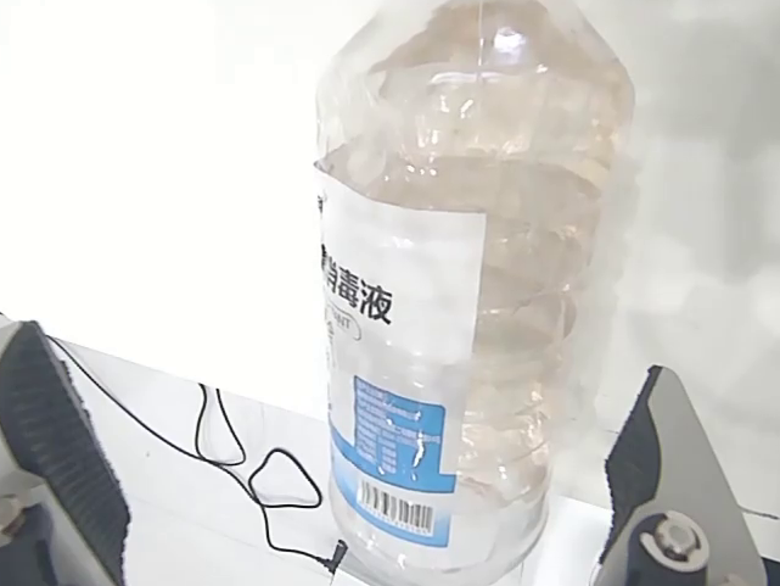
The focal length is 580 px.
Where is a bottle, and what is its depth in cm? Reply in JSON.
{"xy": [471, 116], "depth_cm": 9.6}
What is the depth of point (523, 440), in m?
0.130
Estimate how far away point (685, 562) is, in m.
0.081
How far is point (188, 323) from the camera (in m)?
0.244
